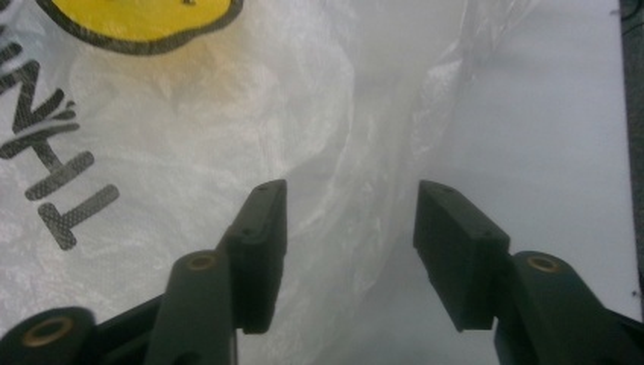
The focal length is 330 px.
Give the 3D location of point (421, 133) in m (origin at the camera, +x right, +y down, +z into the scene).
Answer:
(0.041, -0.020, 0.135)

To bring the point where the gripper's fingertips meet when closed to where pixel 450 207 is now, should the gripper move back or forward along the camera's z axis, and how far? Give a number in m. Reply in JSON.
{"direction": "back", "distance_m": 0.032}

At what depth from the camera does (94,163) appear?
0.150 metres

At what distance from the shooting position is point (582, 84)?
14.4 centimetres

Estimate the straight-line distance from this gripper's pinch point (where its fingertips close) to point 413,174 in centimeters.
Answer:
3.3

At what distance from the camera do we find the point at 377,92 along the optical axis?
0.146 m

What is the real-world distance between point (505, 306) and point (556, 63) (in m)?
0.135

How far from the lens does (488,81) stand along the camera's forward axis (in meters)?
0.149

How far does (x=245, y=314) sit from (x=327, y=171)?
70 mm

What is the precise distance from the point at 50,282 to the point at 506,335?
0.523 ft

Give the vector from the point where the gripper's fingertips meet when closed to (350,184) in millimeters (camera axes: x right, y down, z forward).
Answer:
(2, -6, 16)

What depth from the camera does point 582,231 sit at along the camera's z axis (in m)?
0.126

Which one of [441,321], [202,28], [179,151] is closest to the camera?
[441,321]

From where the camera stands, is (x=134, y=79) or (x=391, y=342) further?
(x=134, y=79)

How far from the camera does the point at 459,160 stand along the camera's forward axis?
140 millimetres

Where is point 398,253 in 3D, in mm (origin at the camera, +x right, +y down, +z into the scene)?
(30, 27, 127)

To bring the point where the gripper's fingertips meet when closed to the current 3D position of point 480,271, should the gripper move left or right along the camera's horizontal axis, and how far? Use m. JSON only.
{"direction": "right", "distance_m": 0.024}

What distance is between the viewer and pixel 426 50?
15.3 centimetres

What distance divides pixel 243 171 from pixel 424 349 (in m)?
0.098

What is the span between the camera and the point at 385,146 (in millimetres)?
134

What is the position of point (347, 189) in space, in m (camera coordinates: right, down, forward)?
(0.010, 0.003, 0.128)

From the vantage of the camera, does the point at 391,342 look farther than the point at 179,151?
No

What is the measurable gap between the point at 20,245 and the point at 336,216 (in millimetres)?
135

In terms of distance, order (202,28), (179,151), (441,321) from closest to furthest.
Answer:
(441,321) → (179,151) → (202,28)

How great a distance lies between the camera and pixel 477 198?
0.440 feet

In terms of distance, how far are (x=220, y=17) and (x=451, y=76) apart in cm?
11.8

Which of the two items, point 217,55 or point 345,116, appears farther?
point 217,55
